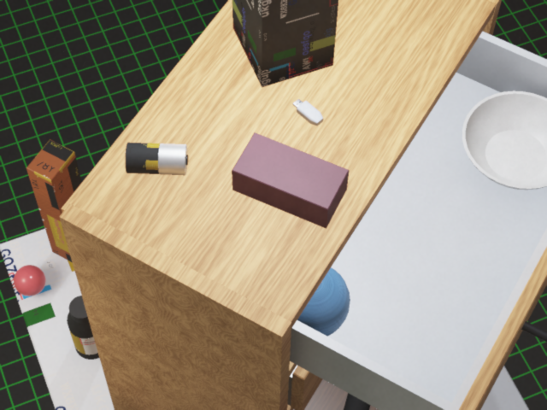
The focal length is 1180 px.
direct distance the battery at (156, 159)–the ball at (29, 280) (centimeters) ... 55.4
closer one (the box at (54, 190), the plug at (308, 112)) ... plug
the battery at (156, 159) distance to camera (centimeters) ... 98.0
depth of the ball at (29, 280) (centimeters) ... 147.7
